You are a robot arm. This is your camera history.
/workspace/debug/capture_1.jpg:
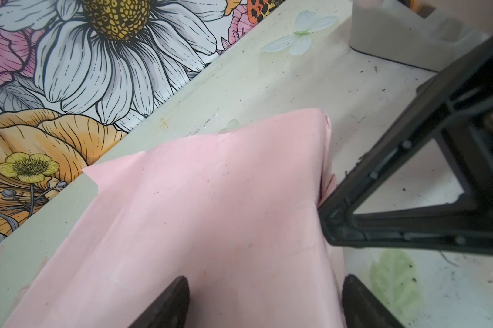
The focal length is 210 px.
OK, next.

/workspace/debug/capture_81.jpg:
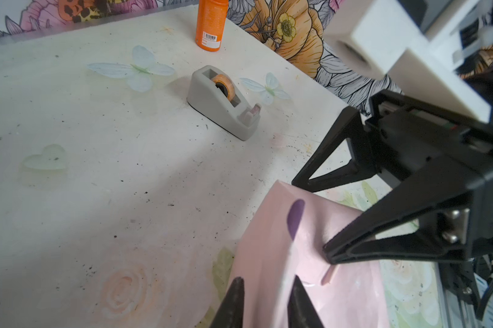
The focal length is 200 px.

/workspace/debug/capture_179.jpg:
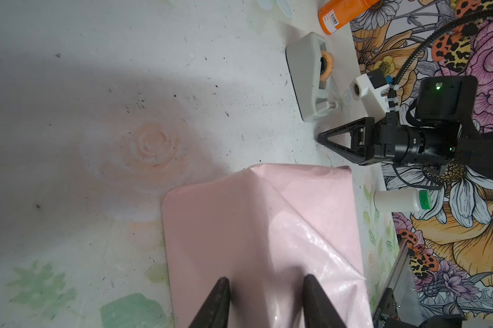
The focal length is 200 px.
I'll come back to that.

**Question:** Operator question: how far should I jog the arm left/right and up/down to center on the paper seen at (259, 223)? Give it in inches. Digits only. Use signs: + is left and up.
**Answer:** 0.1, 1.3

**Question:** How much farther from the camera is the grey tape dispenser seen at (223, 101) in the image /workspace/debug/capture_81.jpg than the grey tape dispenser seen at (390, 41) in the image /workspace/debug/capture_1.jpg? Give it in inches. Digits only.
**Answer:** 3.9

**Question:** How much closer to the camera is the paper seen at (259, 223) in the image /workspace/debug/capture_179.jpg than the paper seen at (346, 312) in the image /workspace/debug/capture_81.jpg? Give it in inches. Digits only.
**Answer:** 1.4

